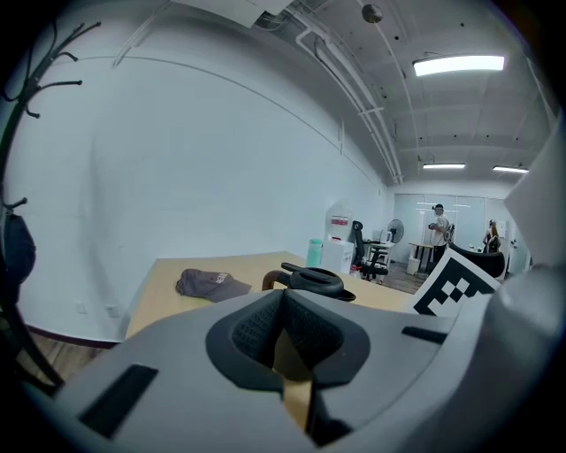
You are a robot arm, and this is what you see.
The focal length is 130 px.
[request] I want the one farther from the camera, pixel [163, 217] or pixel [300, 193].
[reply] pixel [300, 193]
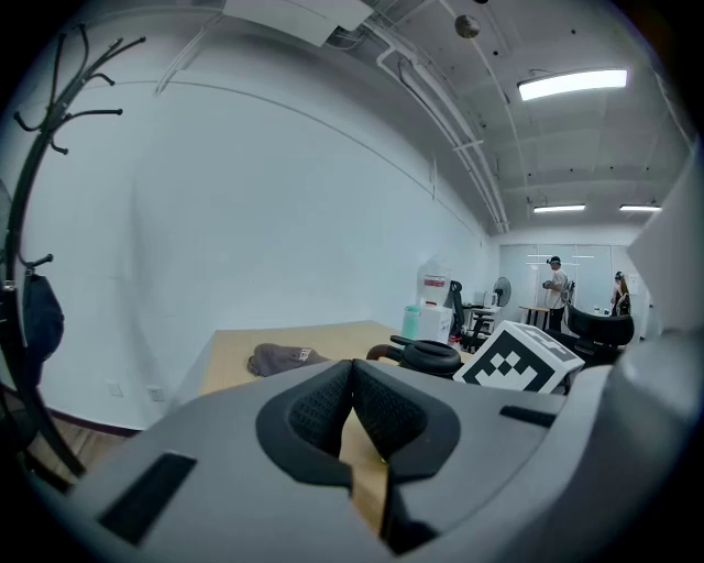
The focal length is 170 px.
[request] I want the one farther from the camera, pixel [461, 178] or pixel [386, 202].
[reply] pixel [461, 178]
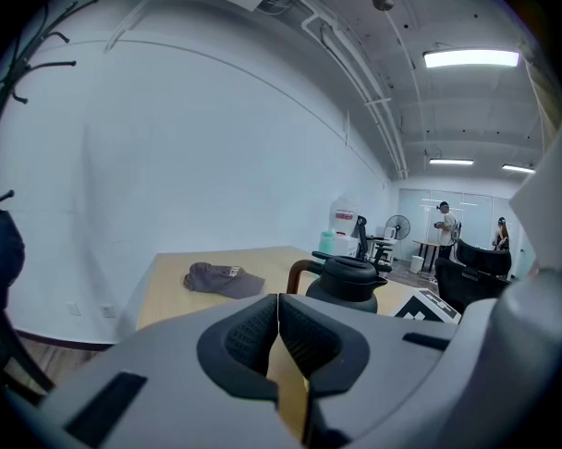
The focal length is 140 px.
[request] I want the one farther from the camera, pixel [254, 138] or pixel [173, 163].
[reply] pixel [254, 138]
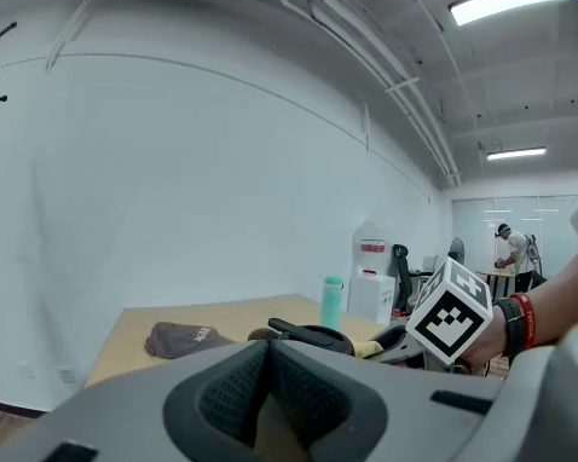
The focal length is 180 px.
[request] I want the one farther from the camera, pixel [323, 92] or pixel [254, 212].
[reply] pixel [323, 92]
